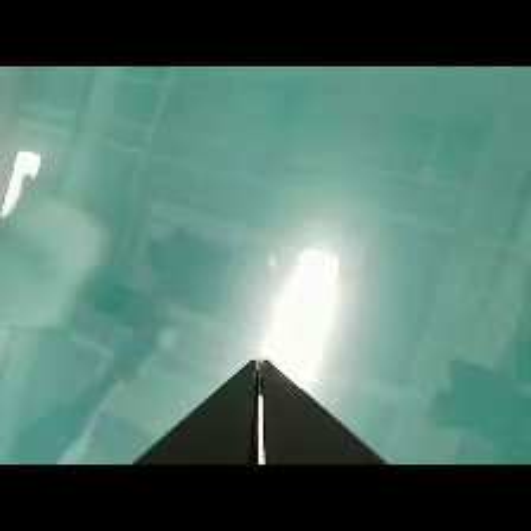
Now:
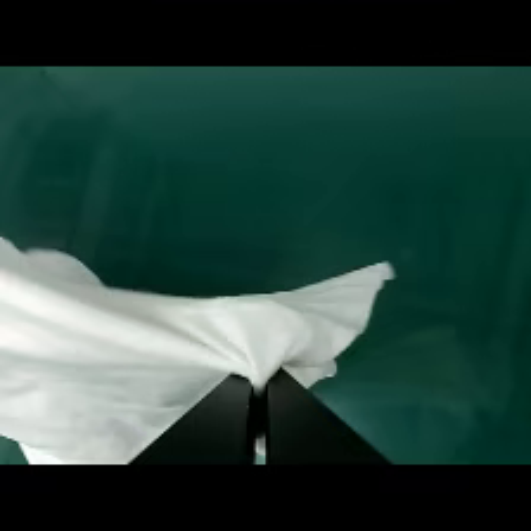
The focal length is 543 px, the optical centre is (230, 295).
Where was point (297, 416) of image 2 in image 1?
on the gripper
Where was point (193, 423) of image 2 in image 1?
on the gripper
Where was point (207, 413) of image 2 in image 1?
on the gripper
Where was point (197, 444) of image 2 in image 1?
on the gripper
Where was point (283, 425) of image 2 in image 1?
on the gripper
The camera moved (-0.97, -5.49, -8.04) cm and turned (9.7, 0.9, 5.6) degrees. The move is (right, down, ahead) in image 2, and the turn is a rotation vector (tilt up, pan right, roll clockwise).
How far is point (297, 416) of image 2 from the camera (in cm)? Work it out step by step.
In image 1: it moves with the camera, so can't triangulate
Depth by eye ≈ 12.4 cm
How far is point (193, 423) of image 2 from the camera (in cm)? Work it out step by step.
In image 1: it moves with the camera, so can't triangulate
Depth by eye ≈ 12.0 cm
